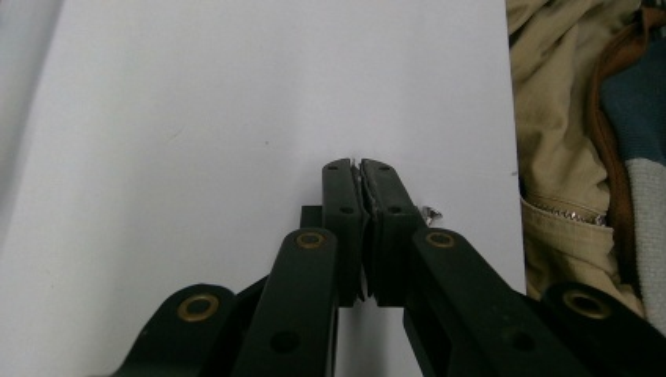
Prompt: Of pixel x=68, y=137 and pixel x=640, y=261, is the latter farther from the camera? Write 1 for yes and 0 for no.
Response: 1

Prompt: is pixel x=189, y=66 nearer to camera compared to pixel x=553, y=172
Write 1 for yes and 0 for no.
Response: 1

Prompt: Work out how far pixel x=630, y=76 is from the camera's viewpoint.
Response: Around 7.8 in.

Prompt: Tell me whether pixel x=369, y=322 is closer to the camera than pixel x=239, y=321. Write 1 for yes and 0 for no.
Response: 0

